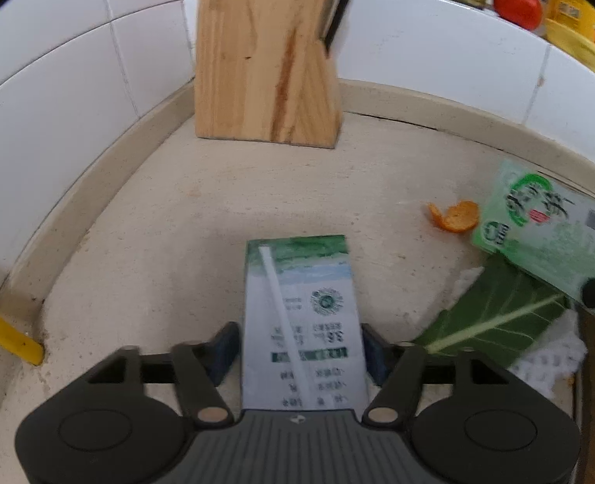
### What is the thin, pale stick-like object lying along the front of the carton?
A drinking straw

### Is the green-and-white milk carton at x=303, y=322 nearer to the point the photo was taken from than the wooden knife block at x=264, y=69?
yes

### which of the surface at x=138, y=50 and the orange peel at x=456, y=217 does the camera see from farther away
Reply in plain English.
Of the two, the surface at x=138, y=50 and the orange peel at x=456, y=217, the farther is the surface at x=138, y=50.

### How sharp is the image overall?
The image is somewhat soft and blurry, so the small printed text is hard to read.

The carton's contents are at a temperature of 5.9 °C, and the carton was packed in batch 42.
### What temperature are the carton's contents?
5.9 °C

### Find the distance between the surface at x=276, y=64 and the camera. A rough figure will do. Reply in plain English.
Seen from the camera, the surface at x=276, y=64 lies at a depth of 9 inches.

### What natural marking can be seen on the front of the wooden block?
Dark brown wood grain streaks

